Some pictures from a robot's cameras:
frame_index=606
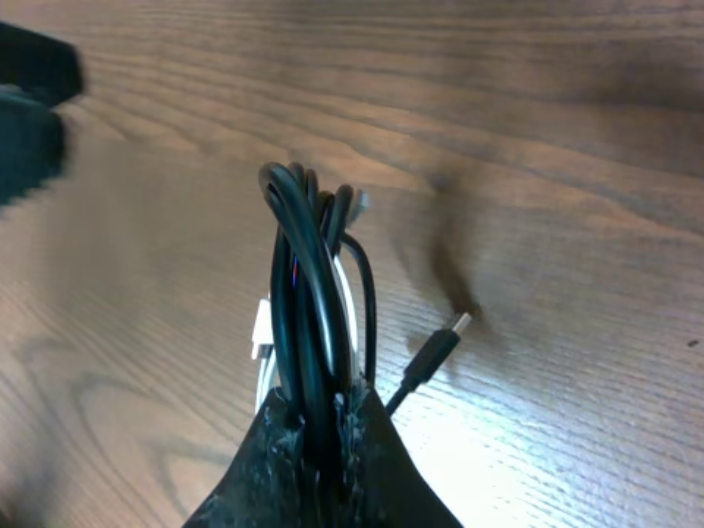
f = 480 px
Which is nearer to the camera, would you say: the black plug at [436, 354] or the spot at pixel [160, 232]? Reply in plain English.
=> The black plug at [436, 354] is nearer.
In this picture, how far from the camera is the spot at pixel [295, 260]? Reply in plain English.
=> Around 9.8 cm.
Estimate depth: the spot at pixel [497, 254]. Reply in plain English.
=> Its depth is about 23.0 cm.
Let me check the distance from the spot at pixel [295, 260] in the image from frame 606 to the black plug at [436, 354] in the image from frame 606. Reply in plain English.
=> It comes to 15.5 cm.
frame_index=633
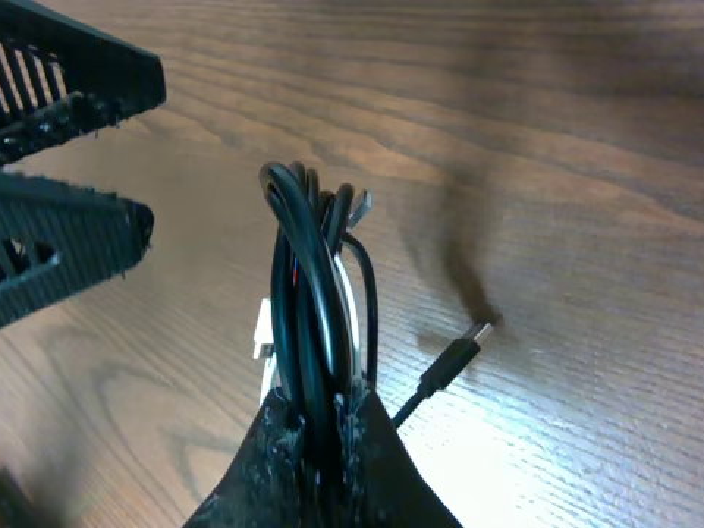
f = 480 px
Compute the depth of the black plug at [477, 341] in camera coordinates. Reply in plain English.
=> Close to 23.2 cm.
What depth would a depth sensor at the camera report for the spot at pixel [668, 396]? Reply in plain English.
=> Close to 19.7 cm.
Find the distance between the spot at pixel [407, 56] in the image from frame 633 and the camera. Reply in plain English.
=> About 26.3 cm from the camera.
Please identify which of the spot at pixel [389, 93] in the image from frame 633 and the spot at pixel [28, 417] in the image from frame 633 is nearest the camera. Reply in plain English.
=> The spot at pixel [389, 93] in the image from frame 633 sits closer.
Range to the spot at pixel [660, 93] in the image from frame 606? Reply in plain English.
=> Estimated at 20.4 cm.
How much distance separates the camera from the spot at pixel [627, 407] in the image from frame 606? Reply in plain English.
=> Somewhere near 20.3 cm.
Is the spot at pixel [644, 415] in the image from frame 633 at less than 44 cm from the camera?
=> Yep.
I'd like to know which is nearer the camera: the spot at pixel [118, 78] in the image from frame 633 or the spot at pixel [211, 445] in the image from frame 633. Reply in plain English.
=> The spot at pixel [118, 78] in the image from frame 633, it seems.
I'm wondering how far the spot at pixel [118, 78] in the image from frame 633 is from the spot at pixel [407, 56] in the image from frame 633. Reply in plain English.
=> Looks like 17.2 cm.
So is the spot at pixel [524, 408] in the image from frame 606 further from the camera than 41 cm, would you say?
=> Nope.
